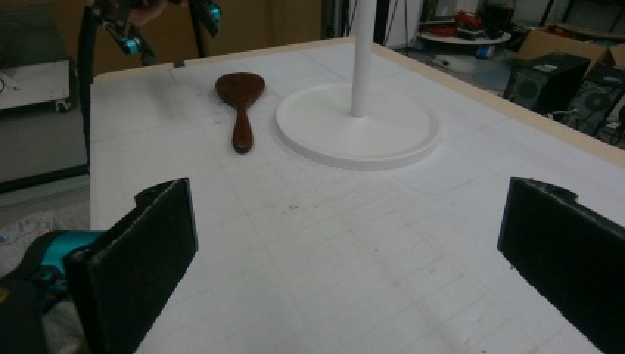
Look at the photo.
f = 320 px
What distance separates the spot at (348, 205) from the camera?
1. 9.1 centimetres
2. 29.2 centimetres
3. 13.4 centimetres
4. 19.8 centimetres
2. 29.2 centimetres
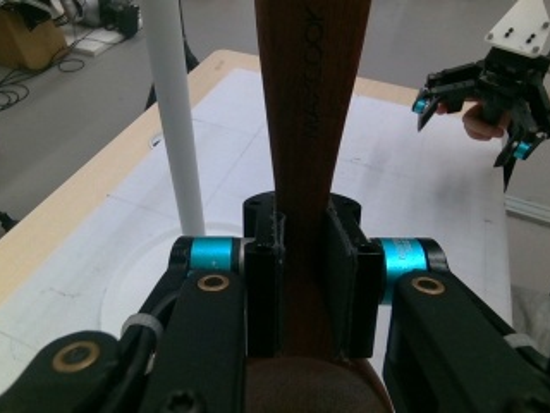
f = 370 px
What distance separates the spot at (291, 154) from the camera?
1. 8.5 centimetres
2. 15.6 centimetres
1. 8.5 centimetres
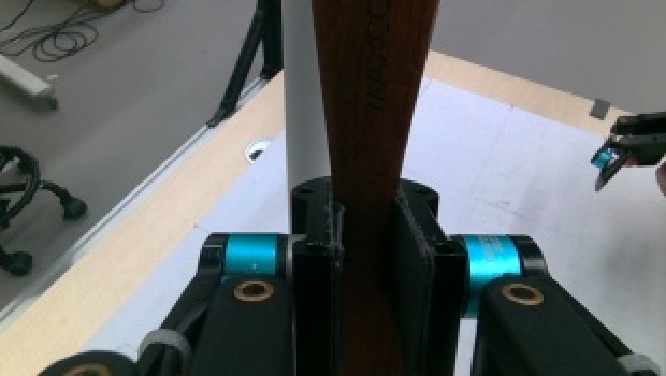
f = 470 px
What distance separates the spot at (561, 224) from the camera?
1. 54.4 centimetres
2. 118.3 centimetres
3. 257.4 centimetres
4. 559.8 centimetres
1. 54.4 centimetres
